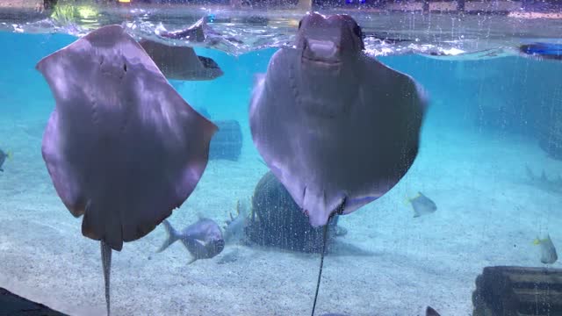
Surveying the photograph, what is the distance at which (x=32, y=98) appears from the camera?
1457 inches

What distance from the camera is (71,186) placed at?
2.64m

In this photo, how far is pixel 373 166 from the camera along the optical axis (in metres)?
2.61

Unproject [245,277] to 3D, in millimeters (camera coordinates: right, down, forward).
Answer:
(-587, 1980, 6609)

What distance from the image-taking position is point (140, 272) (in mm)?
6375

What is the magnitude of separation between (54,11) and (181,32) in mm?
3134

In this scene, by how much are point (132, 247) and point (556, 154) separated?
70.3ft

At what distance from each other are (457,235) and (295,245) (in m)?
4.52

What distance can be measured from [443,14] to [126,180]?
5928mm

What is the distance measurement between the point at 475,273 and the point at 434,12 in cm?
473

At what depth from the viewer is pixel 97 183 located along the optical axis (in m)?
2.61

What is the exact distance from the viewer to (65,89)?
251cm

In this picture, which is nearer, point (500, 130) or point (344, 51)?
point (344, 51)

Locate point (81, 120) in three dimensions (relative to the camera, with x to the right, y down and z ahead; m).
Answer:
(-1.26, -0.24, 2.52)

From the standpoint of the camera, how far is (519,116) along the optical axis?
44.1 m

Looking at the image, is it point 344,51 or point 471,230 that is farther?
point 471,230

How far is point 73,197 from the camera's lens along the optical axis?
266 centimetres

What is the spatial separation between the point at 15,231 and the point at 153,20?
4360mm

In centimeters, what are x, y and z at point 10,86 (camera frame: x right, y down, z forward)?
(-2879, -761, 4253)

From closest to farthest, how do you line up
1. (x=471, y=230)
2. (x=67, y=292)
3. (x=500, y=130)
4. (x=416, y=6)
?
(x=67, y=292) < (x=416, y=6) < (x=471, y=230) < (x=500, y=130)

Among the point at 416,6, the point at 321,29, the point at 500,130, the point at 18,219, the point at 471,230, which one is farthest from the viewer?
the point at 500,130

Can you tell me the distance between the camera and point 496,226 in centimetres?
1072

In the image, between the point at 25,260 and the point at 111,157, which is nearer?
the point at 111,157
